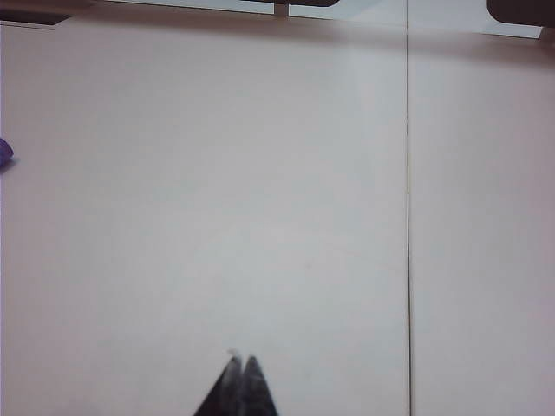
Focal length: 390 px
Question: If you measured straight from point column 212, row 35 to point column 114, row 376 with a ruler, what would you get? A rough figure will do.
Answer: 49 cm.

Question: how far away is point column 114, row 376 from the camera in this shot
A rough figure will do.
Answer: 20 cm.

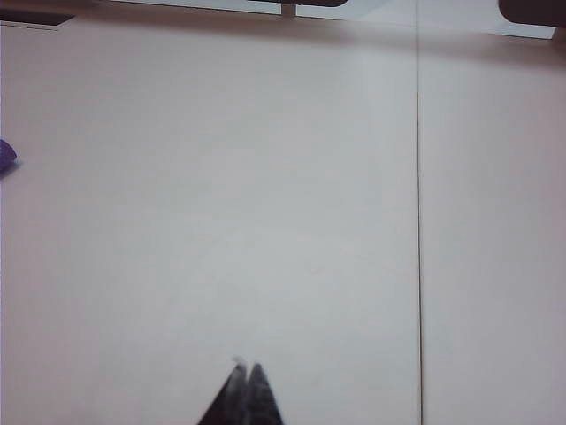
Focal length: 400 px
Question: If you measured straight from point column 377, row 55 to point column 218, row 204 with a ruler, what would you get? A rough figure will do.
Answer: 34 cm.

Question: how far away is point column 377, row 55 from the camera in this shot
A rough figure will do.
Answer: 52 cm.

